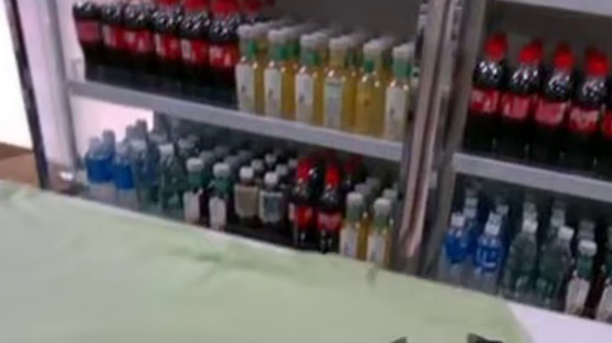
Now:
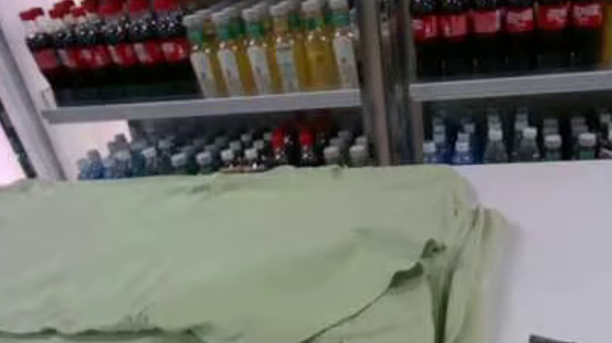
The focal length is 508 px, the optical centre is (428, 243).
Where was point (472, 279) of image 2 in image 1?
out of view
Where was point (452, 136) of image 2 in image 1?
[483, 213]
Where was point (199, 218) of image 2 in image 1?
[196, 304]
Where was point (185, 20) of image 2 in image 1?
[240, 29]
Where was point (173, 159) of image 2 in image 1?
[189, 162]
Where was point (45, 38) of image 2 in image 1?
[92, 11]
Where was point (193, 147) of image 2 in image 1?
[213, 154]
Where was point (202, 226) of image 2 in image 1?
[197, 319]
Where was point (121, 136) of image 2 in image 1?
[143, 122]
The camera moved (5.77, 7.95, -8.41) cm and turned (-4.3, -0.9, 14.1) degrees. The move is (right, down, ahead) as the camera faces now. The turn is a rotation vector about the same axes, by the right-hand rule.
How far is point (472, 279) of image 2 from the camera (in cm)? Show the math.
Match in image 1: out of view, so can't triangulate
Estimated depth ~ 33.2 cm
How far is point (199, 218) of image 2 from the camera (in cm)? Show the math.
Match in image 1: (196, 304)
Lens distortion: small
With the camera's turn undone = (196, 304) rotated by (4.3, 0.9, -14.1) degrees = (225, 318)
Parallax in y = 318 - 218 = 100 px
Pixels from centre = 318 - 243 = 75 px
Depth = (focal length * move down - pixels from centre * move ahead) / parallax = (508 * 7.95 - 75 * (-8.41)) / 100 = (4038.6 - (-630.75)) / 100 = 4669.35 / 100 = 46.7 cm
